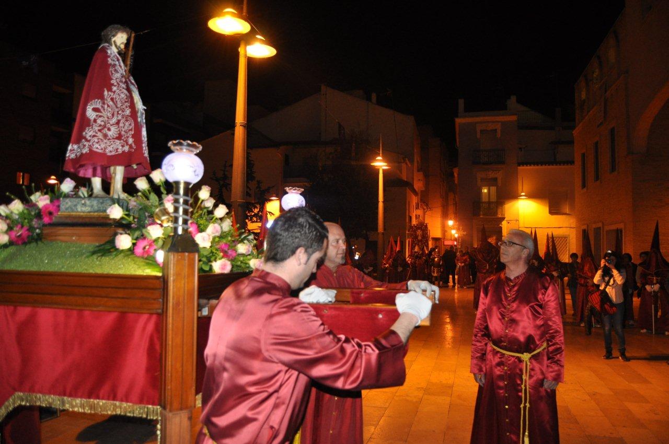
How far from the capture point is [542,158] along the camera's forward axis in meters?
36.9

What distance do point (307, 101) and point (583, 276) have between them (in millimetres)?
26660

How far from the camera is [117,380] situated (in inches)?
113

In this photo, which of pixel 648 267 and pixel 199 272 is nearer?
pixel 199 272

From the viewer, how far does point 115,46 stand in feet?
12.6

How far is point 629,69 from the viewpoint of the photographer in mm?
17750

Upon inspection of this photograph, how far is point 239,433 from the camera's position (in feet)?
6.77

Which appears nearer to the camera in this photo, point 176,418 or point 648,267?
point 176,418

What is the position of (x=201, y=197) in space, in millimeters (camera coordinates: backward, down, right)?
(-3617, -187, -1002)

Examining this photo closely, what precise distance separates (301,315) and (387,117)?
3453 centimetres

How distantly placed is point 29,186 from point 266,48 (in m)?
25.6

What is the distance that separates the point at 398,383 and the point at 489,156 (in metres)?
36.4

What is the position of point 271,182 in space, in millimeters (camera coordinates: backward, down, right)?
(-32250, -2685, -4229)

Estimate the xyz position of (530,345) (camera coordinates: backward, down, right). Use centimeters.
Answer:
(-409, 105, 167)

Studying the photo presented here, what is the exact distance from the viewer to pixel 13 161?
2720cm

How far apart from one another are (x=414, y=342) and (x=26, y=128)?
1098 inches

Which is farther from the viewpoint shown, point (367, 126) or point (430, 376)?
point (367, 126)

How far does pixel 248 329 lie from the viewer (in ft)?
6.66

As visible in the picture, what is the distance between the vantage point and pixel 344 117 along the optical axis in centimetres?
3462

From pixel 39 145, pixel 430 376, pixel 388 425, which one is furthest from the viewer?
pixel 39 145

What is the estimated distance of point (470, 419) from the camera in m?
5.71

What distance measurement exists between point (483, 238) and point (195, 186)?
15.7 m

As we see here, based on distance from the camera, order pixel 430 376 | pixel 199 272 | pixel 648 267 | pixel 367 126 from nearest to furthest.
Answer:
pixel 199 272 < pixel 430 376 < pixel 648 267 < pixel 367 126
